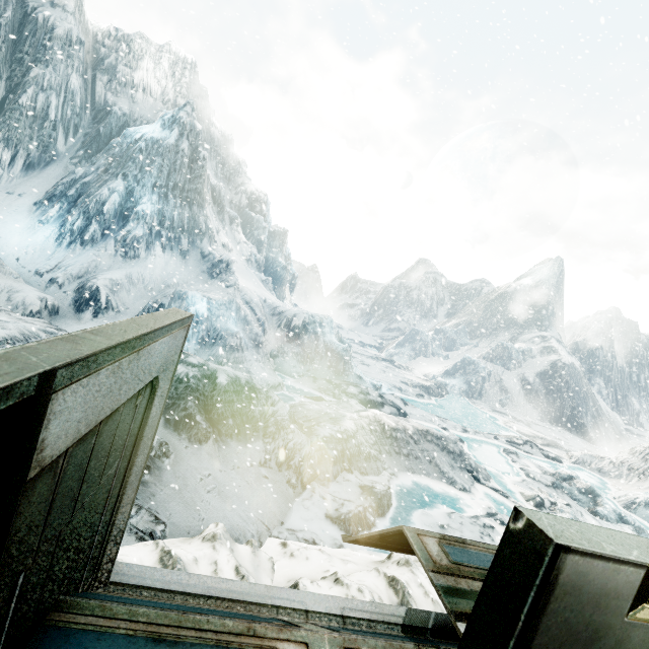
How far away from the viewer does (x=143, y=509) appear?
7375mm

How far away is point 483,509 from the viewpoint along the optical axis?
48.3ft

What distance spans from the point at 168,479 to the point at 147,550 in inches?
103

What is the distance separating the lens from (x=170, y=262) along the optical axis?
26062 millimetres

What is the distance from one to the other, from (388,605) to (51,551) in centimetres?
324

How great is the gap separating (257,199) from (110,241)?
2519 centimetres

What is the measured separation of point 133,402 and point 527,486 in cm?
2381

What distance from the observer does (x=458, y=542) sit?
2.78 m

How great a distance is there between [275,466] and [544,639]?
451 inches

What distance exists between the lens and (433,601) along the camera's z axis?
7.38 m

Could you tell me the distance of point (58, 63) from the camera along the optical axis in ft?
89.7

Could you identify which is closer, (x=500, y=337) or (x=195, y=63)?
(x=195, y=63)

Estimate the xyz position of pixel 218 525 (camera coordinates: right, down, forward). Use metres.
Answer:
(-2.41, 4.57, 7.38)

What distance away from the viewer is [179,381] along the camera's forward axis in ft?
37.5

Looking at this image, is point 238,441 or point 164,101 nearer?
point 238,441

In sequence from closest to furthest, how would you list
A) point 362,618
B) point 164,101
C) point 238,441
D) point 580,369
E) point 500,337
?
point 362,618
point 238,441
point 164,101
point 580,369
point 500,337

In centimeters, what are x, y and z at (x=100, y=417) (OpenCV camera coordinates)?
(-83, 35, 121)

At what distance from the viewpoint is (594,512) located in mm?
18594

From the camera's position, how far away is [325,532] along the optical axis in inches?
384

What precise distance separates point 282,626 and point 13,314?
14083mm

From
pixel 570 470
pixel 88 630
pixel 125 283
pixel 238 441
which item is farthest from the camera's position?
pixel 570 470

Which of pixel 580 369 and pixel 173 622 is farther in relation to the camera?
pixel 580 369

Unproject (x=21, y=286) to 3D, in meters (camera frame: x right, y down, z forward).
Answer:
(-17.13, -2.15, 18.36)
